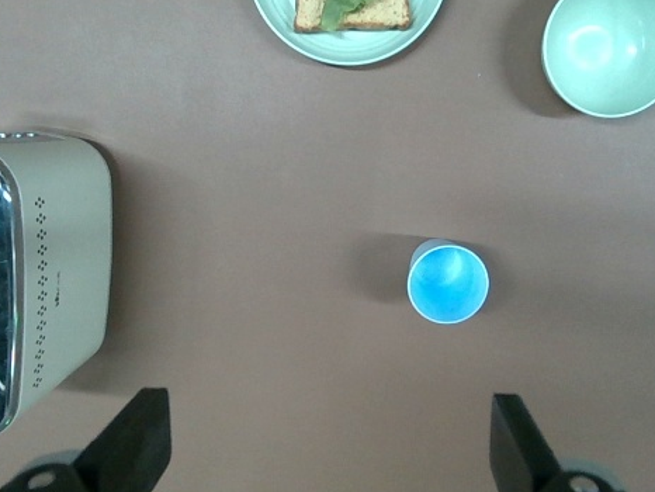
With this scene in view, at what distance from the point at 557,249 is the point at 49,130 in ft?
1.847

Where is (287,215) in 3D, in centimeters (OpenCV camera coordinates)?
(-4.3, -3.3, 59.6)

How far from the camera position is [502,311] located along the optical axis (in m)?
0.601

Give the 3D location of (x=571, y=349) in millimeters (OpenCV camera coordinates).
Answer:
(276, 117, 604)

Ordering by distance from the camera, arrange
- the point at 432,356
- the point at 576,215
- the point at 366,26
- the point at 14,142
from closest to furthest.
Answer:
the point at 14,142
the point at 366,26
the point at 576,215
the point at 432,356

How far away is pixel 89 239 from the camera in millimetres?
544

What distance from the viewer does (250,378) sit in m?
0.639

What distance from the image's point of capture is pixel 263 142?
1.905 ft

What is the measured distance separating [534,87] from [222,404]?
494mm

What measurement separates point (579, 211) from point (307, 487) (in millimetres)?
448

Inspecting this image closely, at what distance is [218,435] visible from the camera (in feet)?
2.157

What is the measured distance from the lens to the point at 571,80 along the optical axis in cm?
52.7

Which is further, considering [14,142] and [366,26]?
[366,26]

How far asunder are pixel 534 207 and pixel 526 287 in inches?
3.54

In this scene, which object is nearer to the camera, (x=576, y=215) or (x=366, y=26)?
(x=366, y=26)

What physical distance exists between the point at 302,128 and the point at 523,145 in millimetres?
235

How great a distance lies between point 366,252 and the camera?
23.55 inches

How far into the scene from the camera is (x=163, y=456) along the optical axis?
0.509 feet

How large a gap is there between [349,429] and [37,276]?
14.60 inches

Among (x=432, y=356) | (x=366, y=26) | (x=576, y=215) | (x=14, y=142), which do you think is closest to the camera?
(x=14, y=142)

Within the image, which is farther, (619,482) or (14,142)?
(619,482)

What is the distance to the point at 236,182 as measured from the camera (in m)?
0.592

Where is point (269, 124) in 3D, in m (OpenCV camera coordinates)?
(-0.061, -0.129, 0.576)
